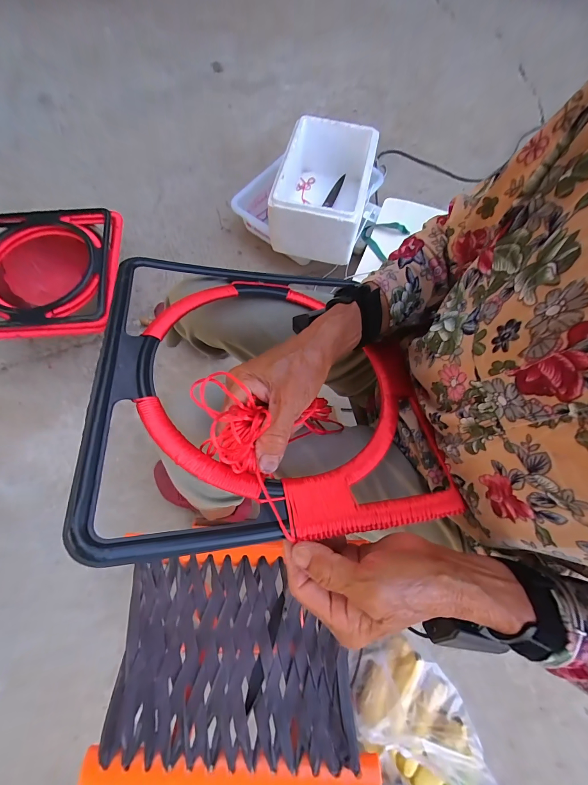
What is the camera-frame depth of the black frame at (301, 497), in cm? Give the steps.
Opposite edges: (65, 509), (463, 507)
Real span across the line of sight ≈ 42.0 cm
Span in the image = √((463 − 65)² + (509 − 507)²) = 398 px
Focal length ≈ 310 px
Depth = focal length × real span / span in the image = 310 × 42.0 / 398 = 32.7 cm
